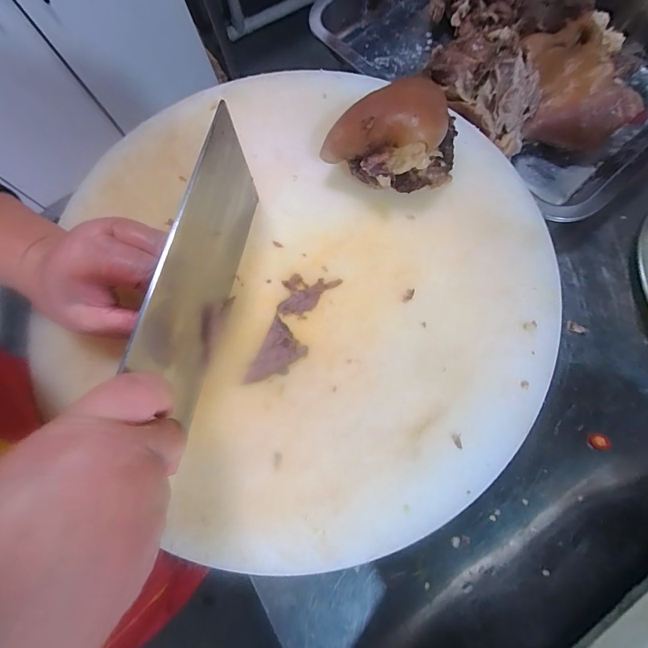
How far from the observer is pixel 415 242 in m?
0.247

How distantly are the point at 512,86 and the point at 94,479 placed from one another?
382 millimetres

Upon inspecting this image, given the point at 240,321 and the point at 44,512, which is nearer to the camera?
the point at 44,512

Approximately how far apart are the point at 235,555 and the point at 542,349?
0.744 feet

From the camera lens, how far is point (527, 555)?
25.3cm

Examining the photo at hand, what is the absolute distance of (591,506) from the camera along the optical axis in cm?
25.9

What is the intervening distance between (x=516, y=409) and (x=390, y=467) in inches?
3.38

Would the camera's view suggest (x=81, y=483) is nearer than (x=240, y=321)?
Yes

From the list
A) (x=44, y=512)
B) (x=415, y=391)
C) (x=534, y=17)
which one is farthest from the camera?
(x=534, y=17)

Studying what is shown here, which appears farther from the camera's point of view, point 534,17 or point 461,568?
point 534,17

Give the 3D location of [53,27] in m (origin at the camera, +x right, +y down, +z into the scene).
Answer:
(-0.709, -0.777, 0.892)

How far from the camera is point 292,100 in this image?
0.968ft

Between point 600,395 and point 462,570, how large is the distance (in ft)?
0.589

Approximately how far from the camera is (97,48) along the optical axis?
93.8 centimetres

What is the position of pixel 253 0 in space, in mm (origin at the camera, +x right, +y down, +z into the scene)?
(-339, -1557, 1638)

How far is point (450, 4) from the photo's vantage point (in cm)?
36.9

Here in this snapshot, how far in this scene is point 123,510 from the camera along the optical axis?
0.116 meters

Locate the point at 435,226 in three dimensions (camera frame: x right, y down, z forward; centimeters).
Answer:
(8.1, -7.1, 24.8)

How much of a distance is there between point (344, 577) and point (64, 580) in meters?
0.216

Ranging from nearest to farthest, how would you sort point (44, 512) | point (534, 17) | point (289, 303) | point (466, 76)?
point (44, 512) → point (289, 303) → point (466, 76) → point (534, 17)

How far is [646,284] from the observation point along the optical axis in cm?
29.8

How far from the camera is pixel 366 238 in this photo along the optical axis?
0.828 feet
